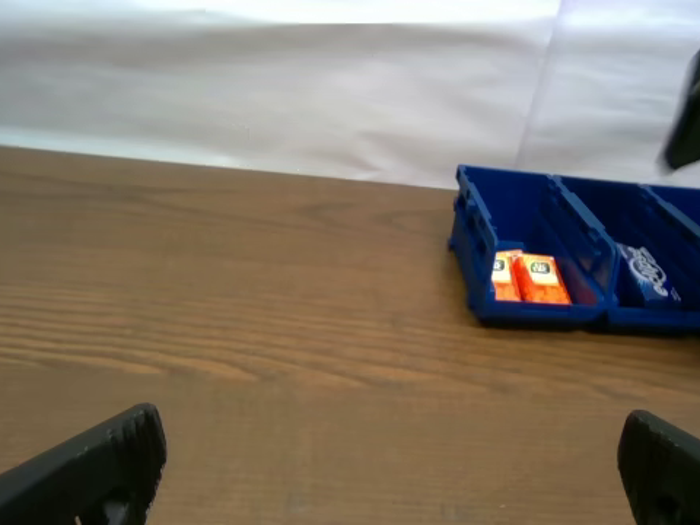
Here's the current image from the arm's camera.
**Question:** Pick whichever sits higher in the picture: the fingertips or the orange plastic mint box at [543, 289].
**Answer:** the orange plastic mint box at [543, 289]

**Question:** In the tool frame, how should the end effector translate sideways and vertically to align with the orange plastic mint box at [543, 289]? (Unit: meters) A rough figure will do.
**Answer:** 0.12 m right, 0.12 m down

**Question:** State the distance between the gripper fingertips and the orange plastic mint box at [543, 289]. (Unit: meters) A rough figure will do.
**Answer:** 0.33 m

